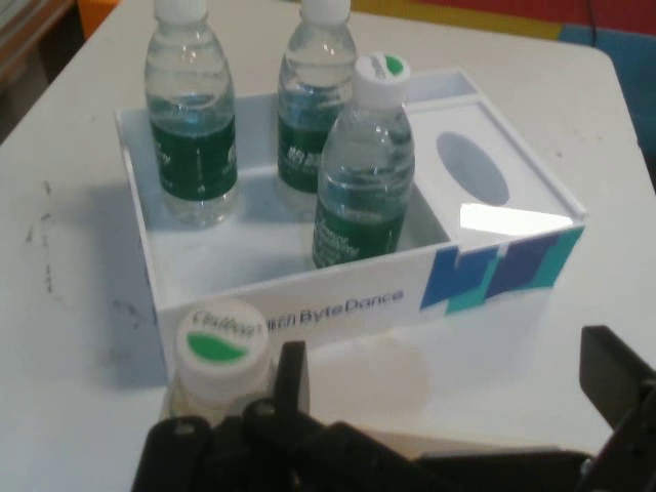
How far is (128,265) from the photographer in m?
0.472

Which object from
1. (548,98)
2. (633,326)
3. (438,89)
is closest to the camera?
(633,326)

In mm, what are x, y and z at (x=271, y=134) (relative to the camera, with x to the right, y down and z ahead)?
(-50, -96, 537)

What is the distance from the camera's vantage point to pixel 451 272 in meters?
0.426

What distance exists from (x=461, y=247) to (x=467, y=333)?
80 mm

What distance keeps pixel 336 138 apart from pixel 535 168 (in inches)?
7.32

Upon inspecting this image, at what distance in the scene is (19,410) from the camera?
38.6cm

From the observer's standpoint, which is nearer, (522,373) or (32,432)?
(32,432)

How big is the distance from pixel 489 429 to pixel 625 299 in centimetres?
17.6

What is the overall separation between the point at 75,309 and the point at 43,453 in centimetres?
10.7

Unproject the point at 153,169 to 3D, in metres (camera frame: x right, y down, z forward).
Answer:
(-0.144, -0.062, 0.511)

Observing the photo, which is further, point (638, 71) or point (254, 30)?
point (638, 71)

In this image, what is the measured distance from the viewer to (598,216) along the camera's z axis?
560 mm

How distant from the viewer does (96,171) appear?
0.542m

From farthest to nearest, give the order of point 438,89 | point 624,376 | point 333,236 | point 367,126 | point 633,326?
point 438,89
point 633,326
point 333,236
point 367,126
point 624,376

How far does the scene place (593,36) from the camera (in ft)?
3.451

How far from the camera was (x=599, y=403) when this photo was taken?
16.0cm

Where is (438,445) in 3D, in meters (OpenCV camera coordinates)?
(0.067, 0.123, 0.382)

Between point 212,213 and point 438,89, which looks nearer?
point 212,213

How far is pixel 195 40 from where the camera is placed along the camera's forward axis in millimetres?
401

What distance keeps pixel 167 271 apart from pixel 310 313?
5.10 inches

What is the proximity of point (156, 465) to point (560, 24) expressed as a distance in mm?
1100

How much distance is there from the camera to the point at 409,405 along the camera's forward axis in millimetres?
412
